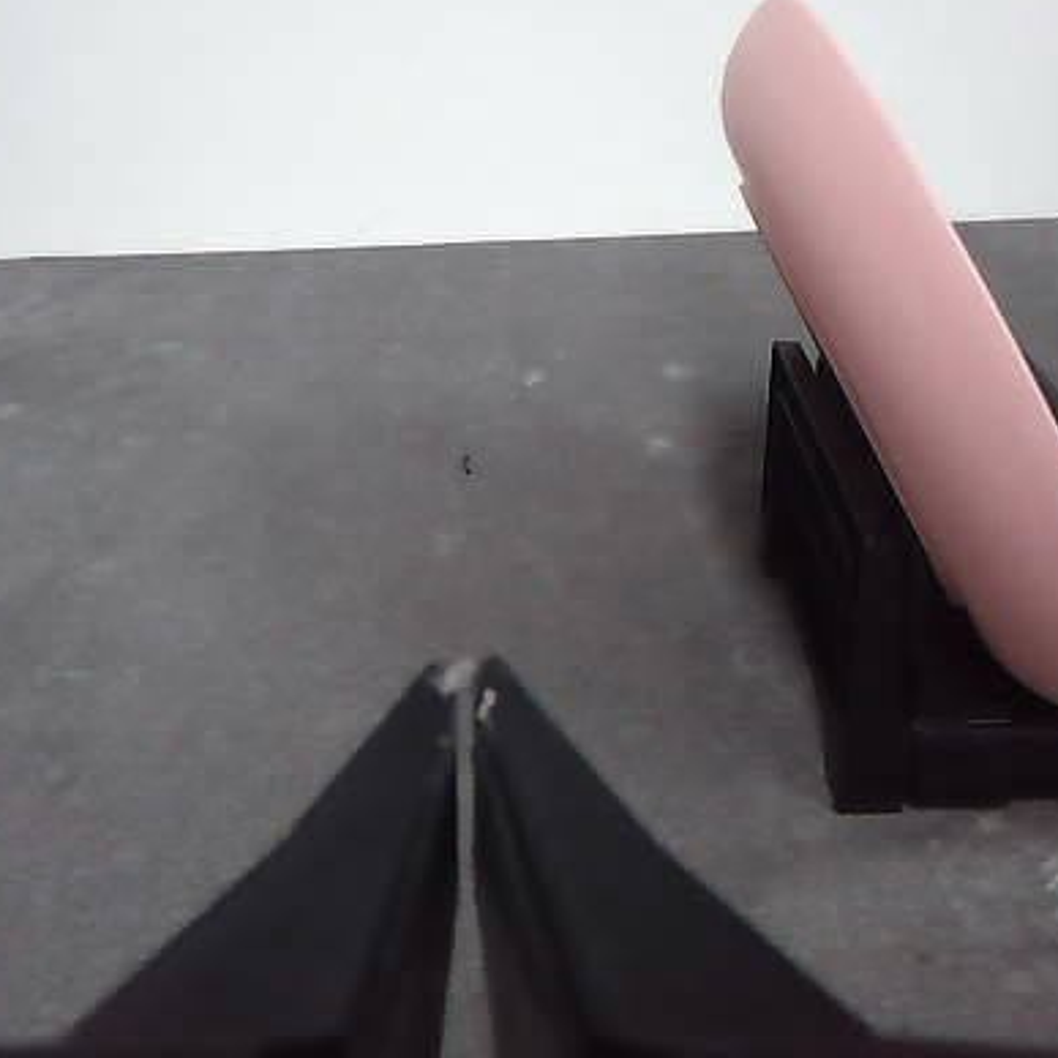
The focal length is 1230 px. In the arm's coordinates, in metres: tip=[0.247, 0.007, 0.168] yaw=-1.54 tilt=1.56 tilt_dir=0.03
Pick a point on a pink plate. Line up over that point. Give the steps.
Pink plate: pixel (933, 377)
Spot straight below the gripper: below the picture
Offset right in the picture ~ 0.085 m
Offset up in the picture ~ 0.111 m
Picture right, in the arm's axes = (cos(yaw), sin(yaw)) = (cos(-1.54), sin(-1.54)) = (0.031, -1.000)
Picture up, in the arm's axes = (-sin(yaw), cos(yaw)) = (1.000, 0.031)
Move = offset right * picture right + offset up * picture up = 0.085 * (0.031, -1.000) + 0.111 * (1.000, 0.031) = (0.114, -0.082) m
Goal = tip + move = (0.247, 0.007) + (0.114, -0.082) = (0.361, -0.075) m
Length of the move = sqrt(0.114**2 + (-0.082)**2) = 0.140 m
Lined up to begin with (within 0.02 m)? 0.140 >= 0.02, so no
